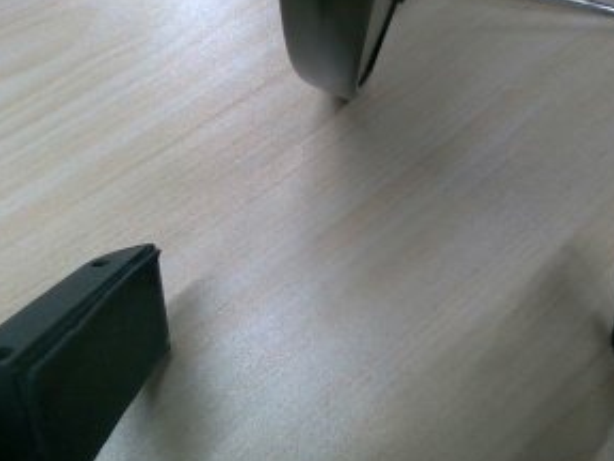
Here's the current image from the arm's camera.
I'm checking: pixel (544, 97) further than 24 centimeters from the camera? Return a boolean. false
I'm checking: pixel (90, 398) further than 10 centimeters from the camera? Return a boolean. false
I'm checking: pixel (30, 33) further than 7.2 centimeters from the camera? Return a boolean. true
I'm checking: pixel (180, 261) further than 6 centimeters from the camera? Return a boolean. true
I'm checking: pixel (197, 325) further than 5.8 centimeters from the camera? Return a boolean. true
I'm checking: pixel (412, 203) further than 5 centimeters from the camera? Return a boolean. true
